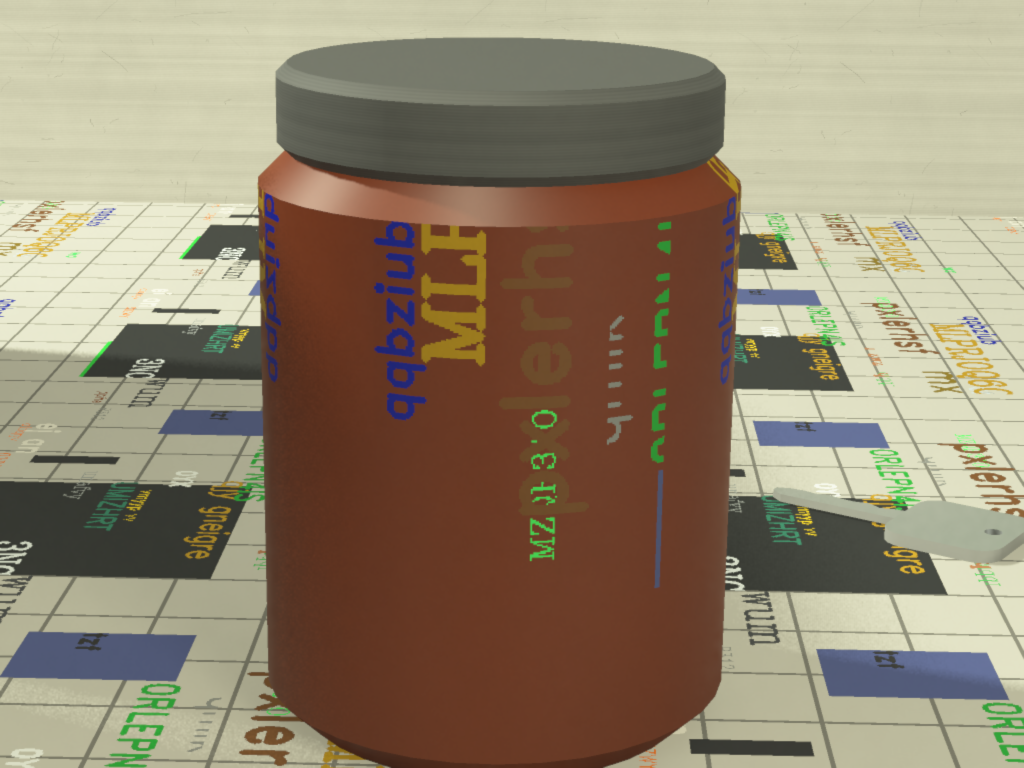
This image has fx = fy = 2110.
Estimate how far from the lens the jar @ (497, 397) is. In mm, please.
329
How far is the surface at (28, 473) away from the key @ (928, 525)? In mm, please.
213
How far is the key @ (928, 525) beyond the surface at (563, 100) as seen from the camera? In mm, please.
149
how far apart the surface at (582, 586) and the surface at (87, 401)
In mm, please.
262
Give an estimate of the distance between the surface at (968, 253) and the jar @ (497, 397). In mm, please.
469
